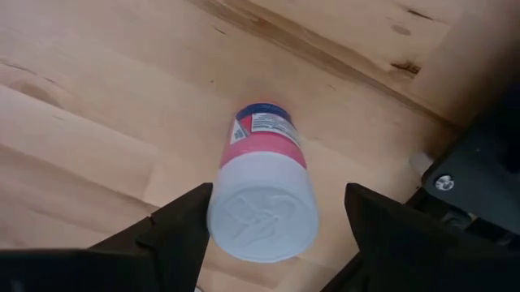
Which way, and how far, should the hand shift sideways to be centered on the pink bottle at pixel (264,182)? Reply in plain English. The arm's lateral step to align the jaws with the pink bottle at pixel (264,182) is 0.3 inches to the left.
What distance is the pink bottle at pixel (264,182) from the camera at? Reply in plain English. The scene depth at the pink bottle at pixel (264,182) is 3.1 inches.
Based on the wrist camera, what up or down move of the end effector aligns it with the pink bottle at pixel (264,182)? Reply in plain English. Aligning the fingers with the pink bottle at pixel (264,182), as seen in the wrist camera, takes a vertical move of 0.7 inches up.
